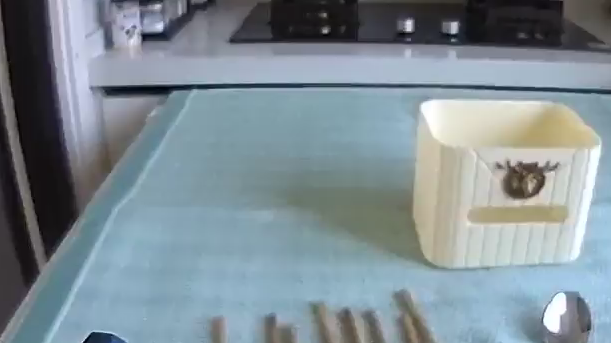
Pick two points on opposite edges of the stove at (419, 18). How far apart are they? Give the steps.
Actual span ≈ 70.0 cm
Opposite edges: (247, 14), (572, 23)
Span in pixels = √((572 − 247)² + (23 − 14)²) = 325 px
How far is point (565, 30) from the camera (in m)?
1.277
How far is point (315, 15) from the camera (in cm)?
121.6
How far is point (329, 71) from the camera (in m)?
1.021
